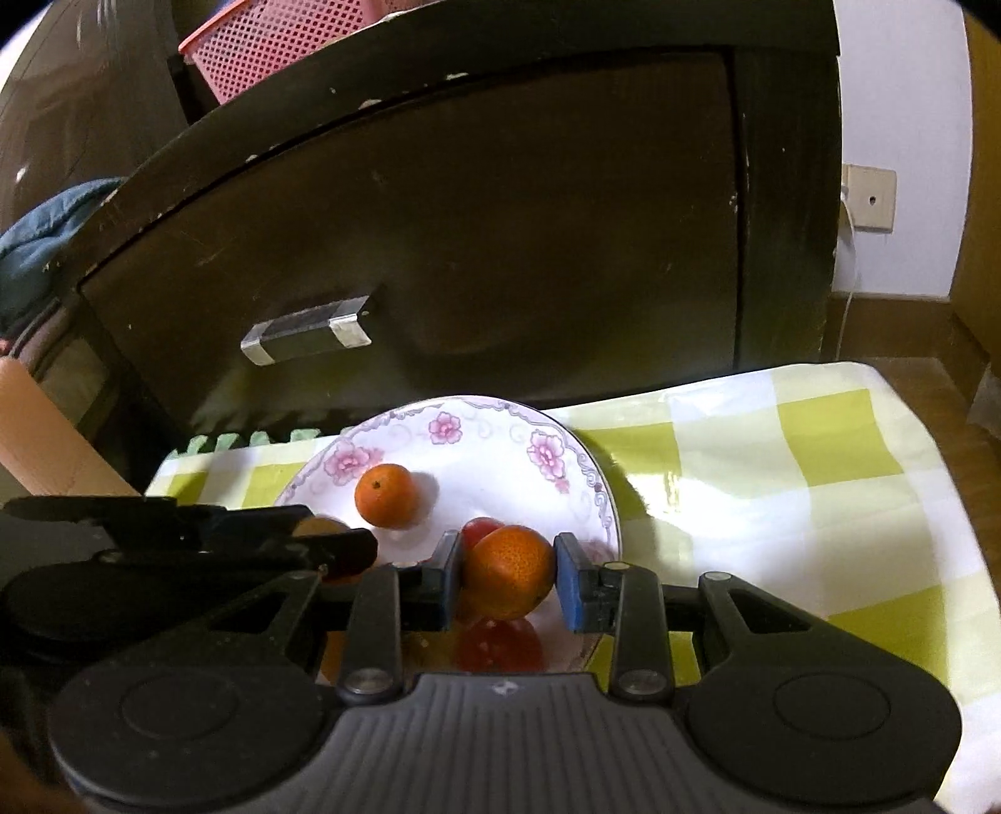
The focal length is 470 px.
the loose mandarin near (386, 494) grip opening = 3.5 cm.
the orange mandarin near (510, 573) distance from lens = 12.9 cm.
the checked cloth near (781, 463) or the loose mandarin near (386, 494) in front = The checked cloth.
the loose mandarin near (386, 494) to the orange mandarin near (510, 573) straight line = 11.3 cm.
